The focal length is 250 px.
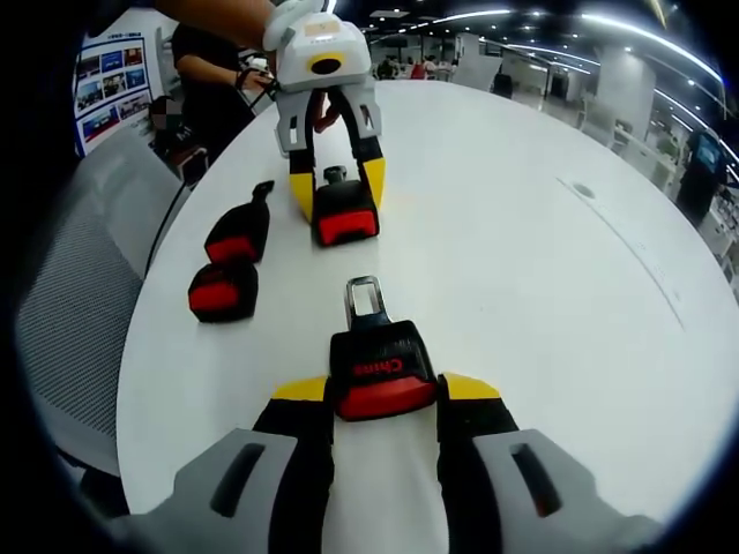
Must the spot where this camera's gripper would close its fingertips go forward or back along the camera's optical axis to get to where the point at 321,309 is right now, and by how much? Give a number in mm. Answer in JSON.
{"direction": "forward", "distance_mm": 33}

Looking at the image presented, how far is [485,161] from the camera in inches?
11.87

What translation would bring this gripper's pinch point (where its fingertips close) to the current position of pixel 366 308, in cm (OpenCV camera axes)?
(-1.1, -4.0, 3.1)

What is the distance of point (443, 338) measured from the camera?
5.49 inches

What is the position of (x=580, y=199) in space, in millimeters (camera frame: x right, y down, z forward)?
(281, -104, 240)

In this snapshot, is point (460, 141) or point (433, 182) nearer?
point (433, 182)

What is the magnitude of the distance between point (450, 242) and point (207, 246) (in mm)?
206

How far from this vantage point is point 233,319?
15.4cm

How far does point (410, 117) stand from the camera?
47.7cm

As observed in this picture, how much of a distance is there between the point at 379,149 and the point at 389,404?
0.207 meters

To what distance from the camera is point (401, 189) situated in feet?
0.821

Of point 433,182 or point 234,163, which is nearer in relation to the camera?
point 433,182

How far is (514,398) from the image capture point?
109 mm

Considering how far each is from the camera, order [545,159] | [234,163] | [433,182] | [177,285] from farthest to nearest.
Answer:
[234,163] → [545,159] → [433,182] → [177,285]

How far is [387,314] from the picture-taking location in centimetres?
14.9

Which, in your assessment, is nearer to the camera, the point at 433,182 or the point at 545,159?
the point at 433,182

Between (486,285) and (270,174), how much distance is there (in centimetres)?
31.8

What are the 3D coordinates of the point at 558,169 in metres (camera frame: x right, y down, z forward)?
(0.305, -0.177, 0.300)

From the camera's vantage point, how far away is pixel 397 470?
0.092m

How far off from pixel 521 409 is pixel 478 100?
100.6cm

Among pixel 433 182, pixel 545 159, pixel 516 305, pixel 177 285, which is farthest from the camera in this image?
pixel 545 159

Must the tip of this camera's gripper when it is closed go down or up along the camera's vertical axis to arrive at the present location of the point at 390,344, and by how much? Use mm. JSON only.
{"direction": "up", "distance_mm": 26}

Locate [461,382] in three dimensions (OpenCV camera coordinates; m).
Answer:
(0.037, 0.047, 0.095)

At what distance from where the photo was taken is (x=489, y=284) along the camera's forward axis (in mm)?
163

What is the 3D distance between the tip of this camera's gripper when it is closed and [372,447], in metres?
0.036

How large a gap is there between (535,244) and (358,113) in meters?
0.201

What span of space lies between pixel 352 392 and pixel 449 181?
0.244 m
